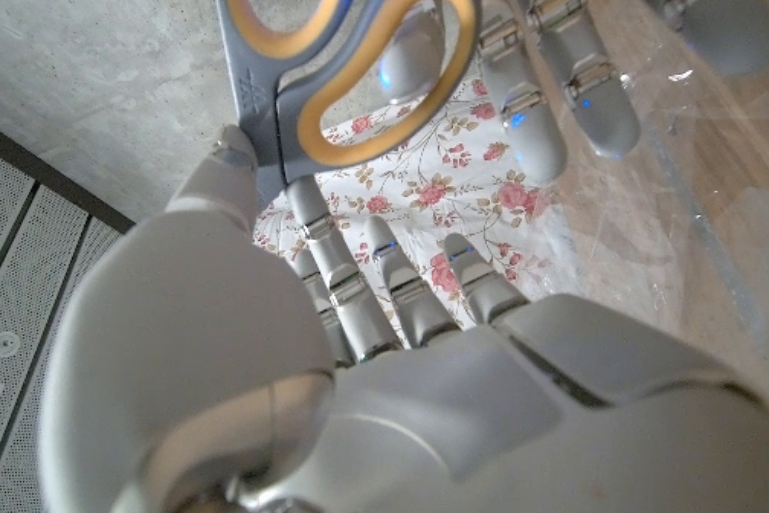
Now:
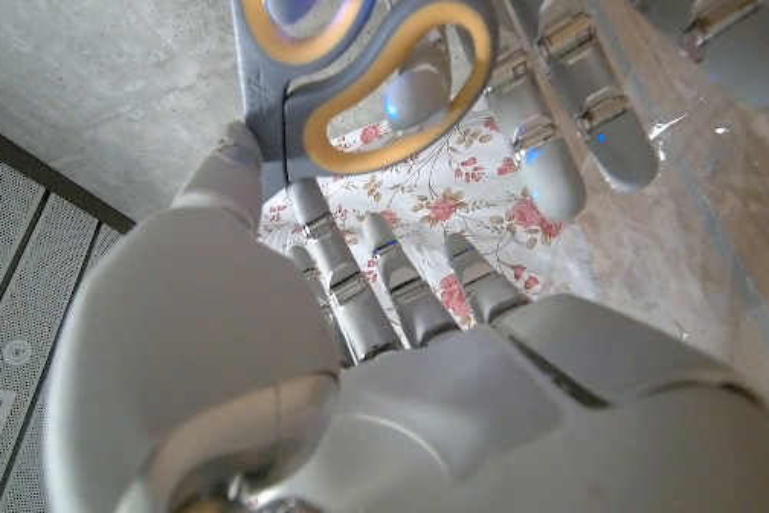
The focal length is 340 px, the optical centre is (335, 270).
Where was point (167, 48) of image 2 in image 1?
[161, 37]
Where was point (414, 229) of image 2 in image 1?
[404, 213]
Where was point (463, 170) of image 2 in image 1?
[451, 156]
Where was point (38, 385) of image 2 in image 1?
[27, 376]
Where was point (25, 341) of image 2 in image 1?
[13, 332]
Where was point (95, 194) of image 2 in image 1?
[85, 187]
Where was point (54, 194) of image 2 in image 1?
[43, 186]
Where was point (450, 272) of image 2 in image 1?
[440, 252]
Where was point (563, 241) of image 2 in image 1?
[546, 220]
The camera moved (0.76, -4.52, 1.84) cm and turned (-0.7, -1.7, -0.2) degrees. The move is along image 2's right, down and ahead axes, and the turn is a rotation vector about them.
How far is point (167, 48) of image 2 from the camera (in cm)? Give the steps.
Match in image 1: (161, 37)
Lens distortion: small, but non-square pixels can throw off triangulation
Depth ≈ 86.0 cm
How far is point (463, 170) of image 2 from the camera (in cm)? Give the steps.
Match in image 1: (451, 156)
Lens distortion: small, but non-square pixels can throw off triangulation
Depth ≈ 74.4 cm
